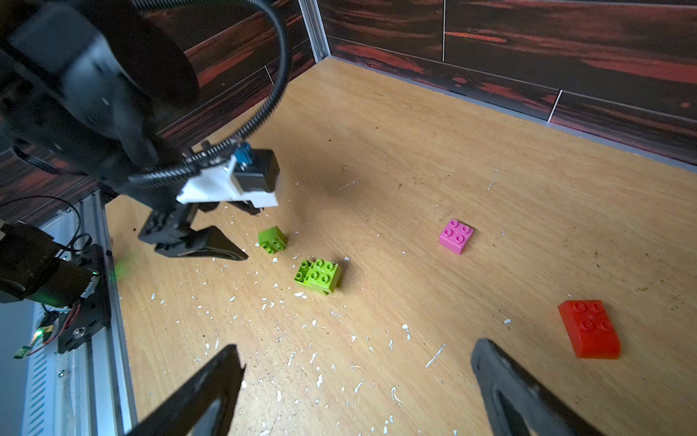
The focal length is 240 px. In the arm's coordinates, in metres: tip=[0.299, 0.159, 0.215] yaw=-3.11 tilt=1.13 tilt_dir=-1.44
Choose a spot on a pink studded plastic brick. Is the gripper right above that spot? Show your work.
Pink studded plastic brick: at (456, 235)
Spot straight below the gripper: (391, 395)
Gap right in the picture ≈ 0.099 m
Gap up in the picture ≈ 0.160 m
Picture right, in the arm's axes = (cos(yaw), sin(yaw)) = (cos(-3.11), sin(-3.11)) = (-1.000, -0.032)
Picture up, in the arm's axes = (-sin(yaw), cos(yaw)) = (0.032, -1.000)
Move = gap right * picture right + gap up * picture up = 0.099 * (-1.000, -0.032) + 0.160 * (0.032, -1.000) = (-0.094, -0.163) m
Goal = tip + move = (0.299, 0.159) + (-0.094, -0.163) = (0.205, -0.004) m
Length of the move = sqrt((-0.094)^2 + (-0.163)^2) = 0.188 m
Lined up (within 0.02 m)? 0.188 >= 0.02, so no
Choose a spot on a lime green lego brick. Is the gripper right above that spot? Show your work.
Lime green lego brick: at (272, 238)
Spot straight below the gripper: (391, 395)
Gap right in the picture ≈ -0.162 m
Gap up in the picture ≈ 0.183 m
Picture right, in the arm's axes = (cos(yaw), sin(yaw)) = (cos(-3.11), sin(-3.11)) = (-1.000, -0.032)
Picture up, in the arm's axes = (-sin(yaw), cos(yaw)) = (0.032, -1.000)
Move = gap right * picture right + gap up * picture up = -0.162 * (-1.000, -0.032) + 0.183 * (0.032, -1.000) = (0.168, -0.178) m
Goal = tip + move = (0.299, 0.159) + (0.168, -0.178) = (0.467, -0.019) m
Length of the move = sqrt(0.168^2 + (-0.178)^2) = 0.245 m
Lined up (within 0.02 m)? 0.245 >= 0.02, so no
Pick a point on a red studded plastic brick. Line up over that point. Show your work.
Red studded plastic brick: at (591, 332)
Spot straight below the gripper: (391, 395)
Gap right in the picture ≈ 0.197 m
Gap up in the picture ≈ 0.045 m
Picture right, in the arm's axes = (cos(yaw), sin(yaw)) = (cos(-3.11), sin(-3.11)) = (-1.000, -0.032)
Picture up, in the arm's axes = (-sin(yaw), cos(yaw)) = (0.032, -1.000)
Move = gap right * picture right + gap up * picture up = 0.197 * (-1.000, -0.032) + 0.045 * (0.032, -1.000) = (-0.196, -0.051) m
Goal = tip + move = (0.299, 0.159) + (-0.196, -0.051) = (0.103, 0.108) m
Length of the move = sqrt((-0.196)^2 + (-0.051)^2) = 0.203 m
Already lined up (within 0.02 m)? 0.203 >= 0.02, so no
